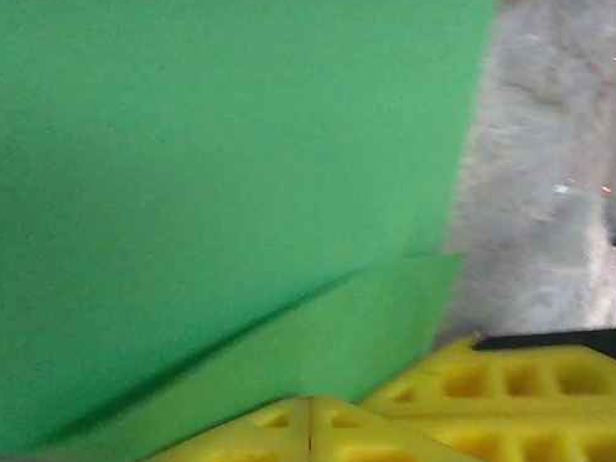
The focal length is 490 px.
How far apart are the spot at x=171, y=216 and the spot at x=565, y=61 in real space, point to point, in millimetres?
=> around 128 mm
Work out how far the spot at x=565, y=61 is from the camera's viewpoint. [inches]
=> around 6 in
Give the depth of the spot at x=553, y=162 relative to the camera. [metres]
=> around 0.16 m
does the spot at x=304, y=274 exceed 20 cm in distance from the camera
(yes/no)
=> no
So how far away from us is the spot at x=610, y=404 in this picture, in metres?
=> around 0.10 m
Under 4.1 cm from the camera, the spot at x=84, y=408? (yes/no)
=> no
